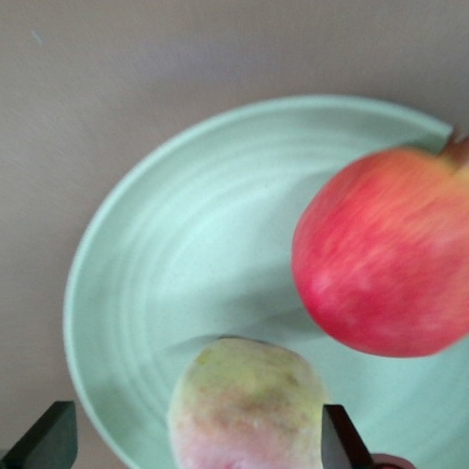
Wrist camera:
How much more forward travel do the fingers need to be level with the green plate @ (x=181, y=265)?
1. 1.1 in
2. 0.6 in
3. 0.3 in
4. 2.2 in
4. 2.2 in
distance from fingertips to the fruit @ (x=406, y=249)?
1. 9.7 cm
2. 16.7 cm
1. 9.7 cm
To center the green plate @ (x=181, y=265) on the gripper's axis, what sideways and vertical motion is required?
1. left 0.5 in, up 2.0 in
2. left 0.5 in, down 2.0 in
1. left 0.5 in, up 2.0 in
